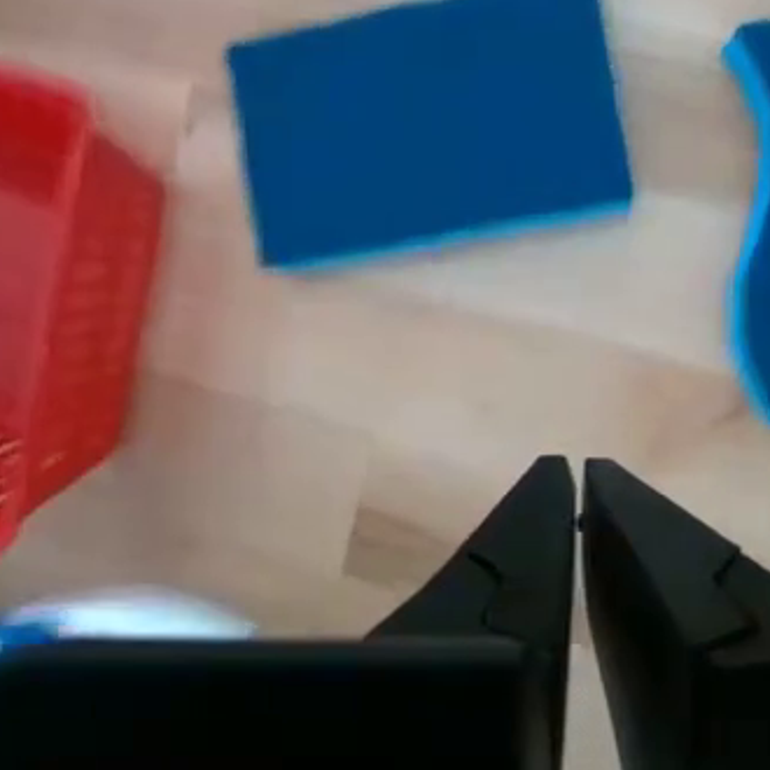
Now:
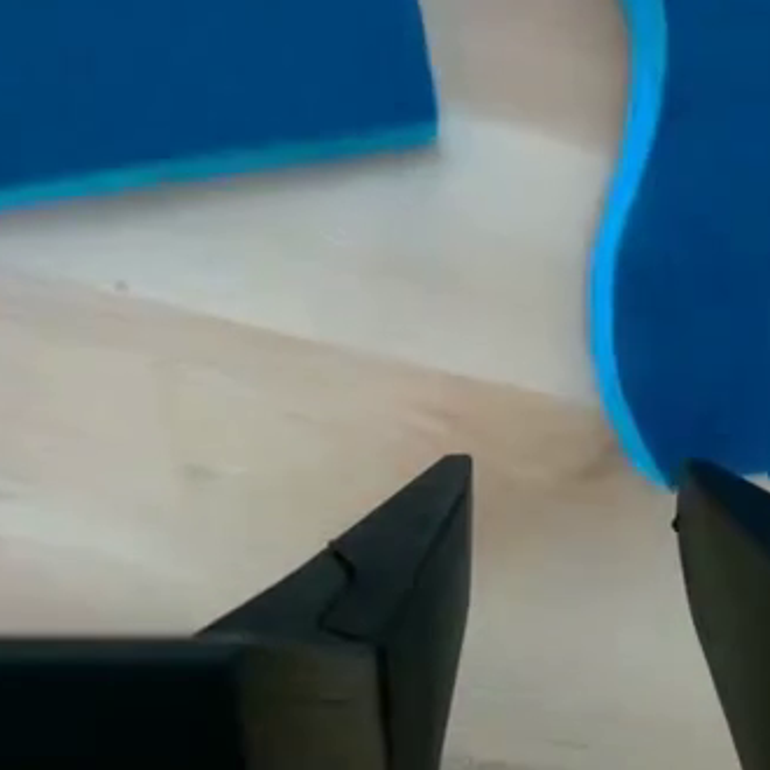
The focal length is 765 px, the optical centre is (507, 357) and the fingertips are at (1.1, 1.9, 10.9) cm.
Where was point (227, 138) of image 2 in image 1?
[517, 211]
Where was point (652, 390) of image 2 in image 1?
[768, 363]
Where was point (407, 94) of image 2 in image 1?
[617, 183]
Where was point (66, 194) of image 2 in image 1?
[429, 244]
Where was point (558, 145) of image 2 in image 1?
[708, 209]
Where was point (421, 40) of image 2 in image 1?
[625, 152]
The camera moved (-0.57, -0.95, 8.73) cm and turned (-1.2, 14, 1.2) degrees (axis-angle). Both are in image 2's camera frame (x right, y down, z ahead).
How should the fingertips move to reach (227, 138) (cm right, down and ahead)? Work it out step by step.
In image 1: (517, 211)
Lens distortion: small
Without the rotation = (517, 211) rotated by (1.2, -14, -1.2) degrees = (323, 192)
Shift in x = 323 - 227 = 96 px
Pixels from centre = 323 - 507 = -184 px
Depth = (focal length * move right - pixels from centre * move ahead) / shift = (765 * (-0.57) - (-184) * 8.73) / 96 = (-436.05 - (-1606.32)) / 96 = 1170.27 / 96 = 12.2 cm
Right of the camera = (x - centre x) * depth / focal length = (227 - 507) * 12.2 / 765 = -4.5 cm
Down from the camera = (y - centre y) * depth / focal length = (138 - 357) * 12.2 / 765 = -3.5 cm
Offset = (right, down, depth) - fingertips = (-4.5, -3.5, 12.2) - (1.1, 1.9, 10.9) = (-5.6, -5.4, 1.3) cm
Between the fingers? no
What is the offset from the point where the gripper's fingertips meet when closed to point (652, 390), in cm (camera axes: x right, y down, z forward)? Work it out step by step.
In image 1: (768, 363)
Lens distortion: small
Without the rotation = (768, 363) rotated by (1.2, -14, -1.2) degrees = (572, 344)
Shift in x = 572 - 652 = -80 px
Pixels from centre = 572 - 507 = 65 px
Depth = (focal length * move right - pixels from centre * move ahead) / shift = (765 * (-0.57) - 65 * 8.73) / (-80) = (-436.05 - 567.45) / (-80) = -1003.5 / (-80) = 12.5 cm
Right of the camera = (x - centre x) * depth / focal length = (652 - 507) * 12.5 / 765 = 2.4 cm
Down from the camera = (y - centre y) * depth / focal length = (390 - 357) * 12.5 / 765 = 0.5 cm
Offset = (right, down, depth) - fingertips = (2.4, 0.5, 12.5) - (1.1, 1.9, 10.9) = (1.3, -1.4, 1.6) cm
Between the fingers? no
